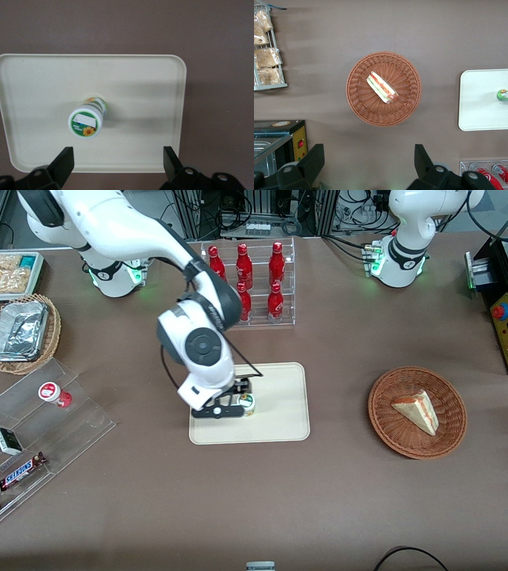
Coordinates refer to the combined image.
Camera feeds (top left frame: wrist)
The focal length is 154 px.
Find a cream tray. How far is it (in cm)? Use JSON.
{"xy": [139, 75], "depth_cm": 31.5}
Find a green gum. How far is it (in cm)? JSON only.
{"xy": [86, 122], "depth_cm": 24.6}
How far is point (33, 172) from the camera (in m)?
0.096
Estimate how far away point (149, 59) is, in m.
0.307
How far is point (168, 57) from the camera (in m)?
0.306
